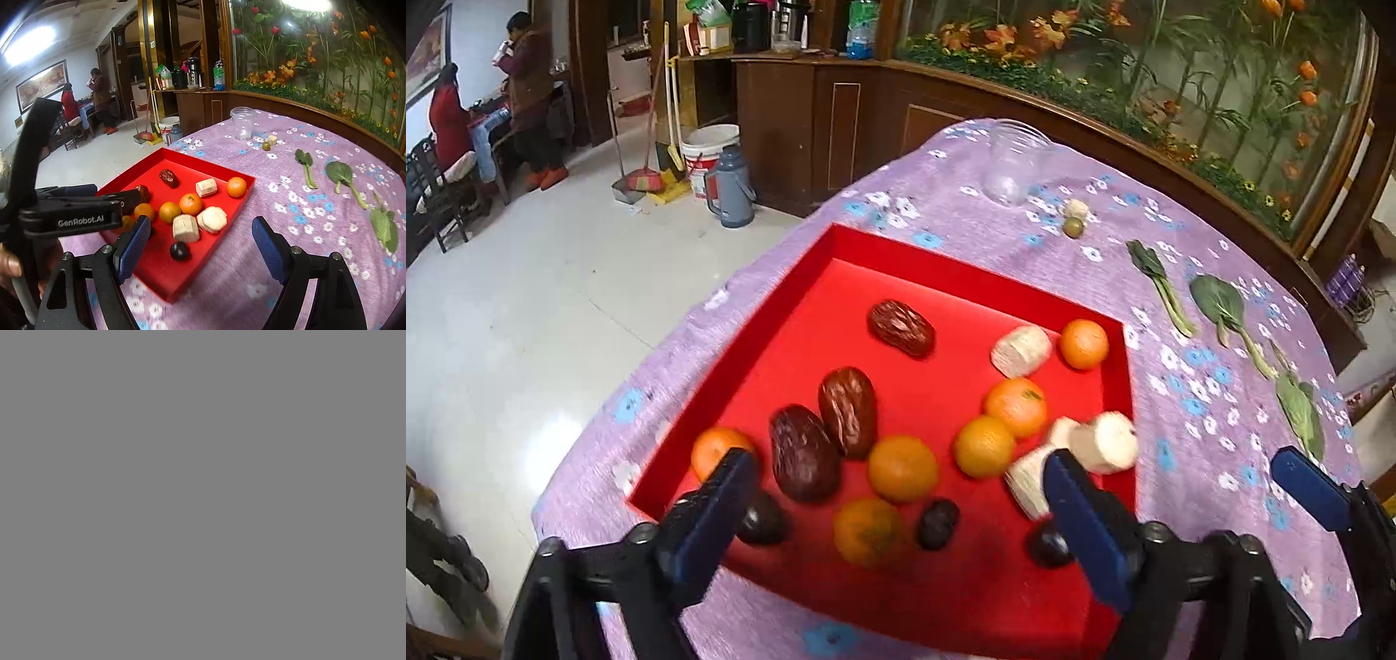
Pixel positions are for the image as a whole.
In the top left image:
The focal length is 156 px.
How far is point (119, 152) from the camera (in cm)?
209.5
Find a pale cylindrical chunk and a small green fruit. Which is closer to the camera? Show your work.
Pale cylindrical chunk: at (212, 219), depth ≈ 19.9 cm
Small green fruit: at (266, 146), depth ≈ 38.7 cm
Compare the depths: 19.9 < 38.7
Answer: pale cylindrical chunk
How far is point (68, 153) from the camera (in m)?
2.440
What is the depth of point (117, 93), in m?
2.990
